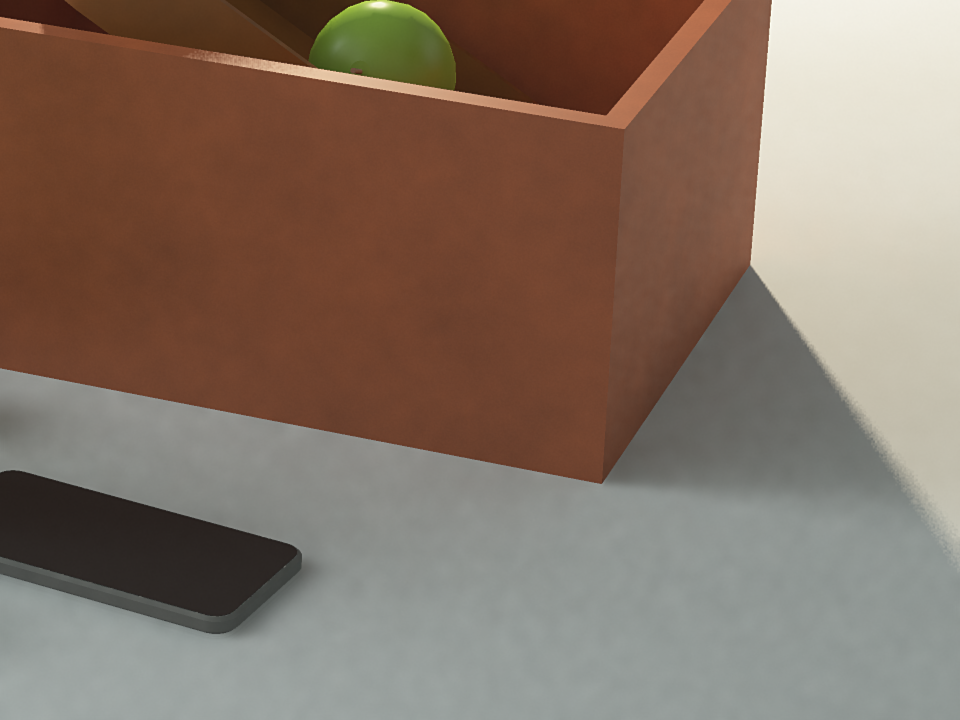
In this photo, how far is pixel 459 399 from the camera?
157.3cm

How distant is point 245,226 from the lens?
1573 millimetres

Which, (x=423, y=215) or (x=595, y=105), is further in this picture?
(x=595, y=105)

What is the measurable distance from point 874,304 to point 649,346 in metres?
0.188

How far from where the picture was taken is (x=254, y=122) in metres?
1.550

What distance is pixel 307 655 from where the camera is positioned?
1.422 meters

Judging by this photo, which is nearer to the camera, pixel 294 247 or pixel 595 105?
pixel 294 247

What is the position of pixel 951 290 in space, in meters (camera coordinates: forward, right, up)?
(1.772, 0.237, 0.035)

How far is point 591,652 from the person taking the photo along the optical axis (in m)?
1.434

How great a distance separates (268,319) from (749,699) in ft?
1.028

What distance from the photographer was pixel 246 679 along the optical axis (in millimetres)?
1404

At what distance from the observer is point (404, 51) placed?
1.631 meters

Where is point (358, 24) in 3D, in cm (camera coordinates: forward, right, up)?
(163.7, -5.6, 15.6)

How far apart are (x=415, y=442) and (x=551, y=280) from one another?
0.109 meters

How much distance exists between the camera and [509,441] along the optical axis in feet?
5.162

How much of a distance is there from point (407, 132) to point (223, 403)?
0.170 m

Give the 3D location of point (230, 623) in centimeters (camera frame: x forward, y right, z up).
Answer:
(143.3, -10.1, -10.7)

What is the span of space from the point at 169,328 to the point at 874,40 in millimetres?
638

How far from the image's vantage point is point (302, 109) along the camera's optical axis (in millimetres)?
1540

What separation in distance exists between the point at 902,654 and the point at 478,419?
23.7 centimetres
